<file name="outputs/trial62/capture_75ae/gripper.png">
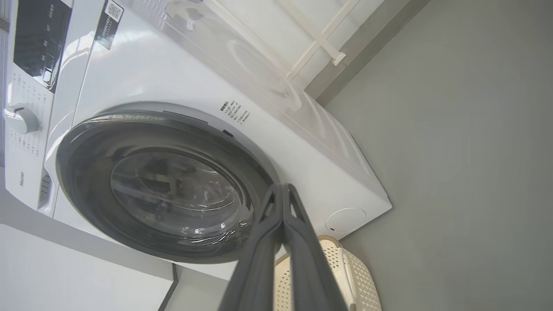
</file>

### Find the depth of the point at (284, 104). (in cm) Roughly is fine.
49 cm

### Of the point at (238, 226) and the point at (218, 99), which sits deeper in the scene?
the point at (238, 226)

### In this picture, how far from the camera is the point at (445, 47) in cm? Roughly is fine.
70 cm

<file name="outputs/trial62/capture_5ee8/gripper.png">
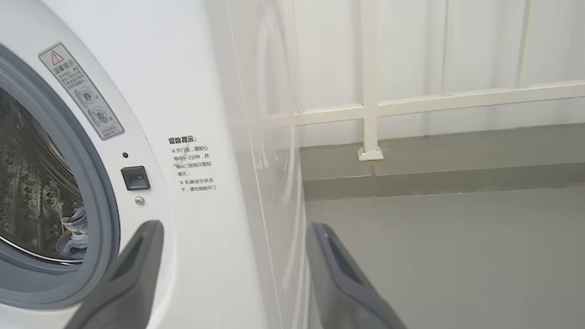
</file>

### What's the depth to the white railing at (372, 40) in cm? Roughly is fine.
112 cm

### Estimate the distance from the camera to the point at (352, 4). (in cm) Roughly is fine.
111 cm

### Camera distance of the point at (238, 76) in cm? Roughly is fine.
28 cm

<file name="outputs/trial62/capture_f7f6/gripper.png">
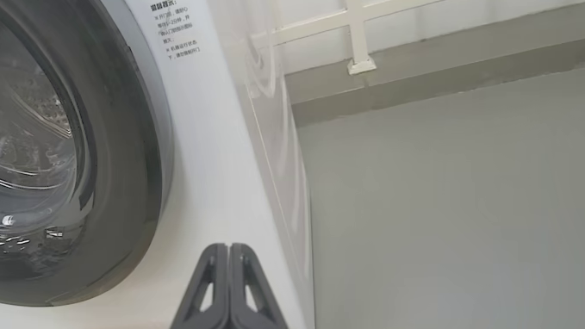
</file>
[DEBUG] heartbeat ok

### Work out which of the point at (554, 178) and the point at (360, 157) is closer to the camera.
the point at (554, 178)

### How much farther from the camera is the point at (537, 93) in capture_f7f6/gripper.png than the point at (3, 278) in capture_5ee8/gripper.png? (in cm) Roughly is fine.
74 cm

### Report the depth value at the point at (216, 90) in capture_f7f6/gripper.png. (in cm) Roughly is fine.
39 cm

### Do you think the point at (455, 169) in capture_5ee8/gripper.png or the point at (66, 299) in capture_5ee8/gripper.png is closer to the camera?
the point at (66, 299) in capture_5ee8/gripper.png

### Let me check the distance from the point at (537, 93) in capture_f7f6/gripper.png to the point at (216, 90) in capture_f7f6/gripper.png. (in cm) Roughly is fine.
100 cm

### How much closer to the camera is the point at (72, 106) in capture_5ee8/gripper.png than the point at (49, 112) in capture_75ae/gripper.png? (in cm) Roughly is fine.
9 cm

